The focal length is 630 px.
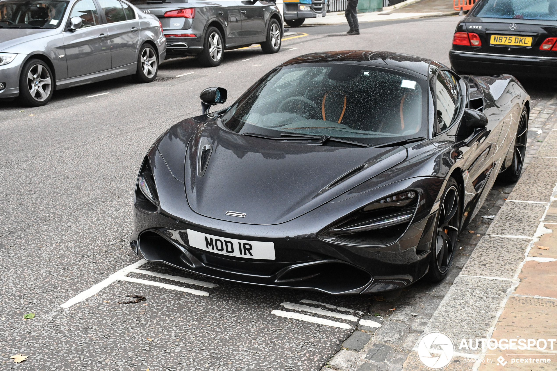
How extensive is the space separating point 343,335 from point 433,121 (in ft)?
5.53

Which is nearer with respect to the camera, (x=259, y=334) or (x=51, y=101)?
(x=259, y=334)

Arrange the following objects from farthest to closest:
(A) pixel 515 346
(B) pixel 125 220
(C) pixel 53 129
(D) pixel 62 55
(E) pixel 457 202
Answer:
(D) pixel 62 55 > (C) pixel 53 129 > (B) pixel 125 220 > (E) pixel 457 202 > (A) pixel 515 346

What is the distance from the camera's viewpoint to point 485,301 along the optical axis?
357cm

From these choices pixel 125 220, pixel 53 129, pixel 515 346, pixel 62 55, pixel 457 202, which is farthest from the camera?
pixel 62 55

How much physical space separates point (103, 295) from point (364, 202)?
5.18ft

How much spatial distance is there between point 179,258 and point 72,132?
461 cm

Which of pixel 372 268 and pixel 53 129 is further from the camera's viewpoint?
pixel 53 129

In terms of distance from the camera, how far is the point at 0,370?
9.45ft

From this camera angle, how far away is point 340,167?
12.1 feet

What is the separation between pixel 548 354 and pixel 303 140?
1.92 metres

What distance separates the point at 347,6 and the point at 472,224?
15.0 meters

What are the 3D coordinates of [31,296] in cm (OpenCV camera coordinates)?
(-141, 63, 361)

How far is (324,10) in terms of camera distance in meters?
26.0

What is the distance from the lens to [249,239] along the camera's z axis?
3.33 meters

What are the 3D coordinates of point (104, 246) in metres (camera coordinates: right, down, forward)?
(-1.20, 0.42, 4.34)

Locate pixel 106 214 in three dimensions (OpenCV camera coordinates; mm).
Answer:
(-1350, 228, 4953)

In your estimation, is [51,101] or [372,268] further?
[51,101]

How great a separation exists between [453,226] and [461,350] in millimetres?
1171

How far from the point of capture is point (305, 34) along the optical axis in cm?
2033

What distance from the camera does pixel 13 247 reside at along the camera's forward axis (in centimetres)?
430

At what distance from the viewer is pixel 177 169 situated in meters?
3.87

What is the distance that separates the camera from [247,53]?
15742mm
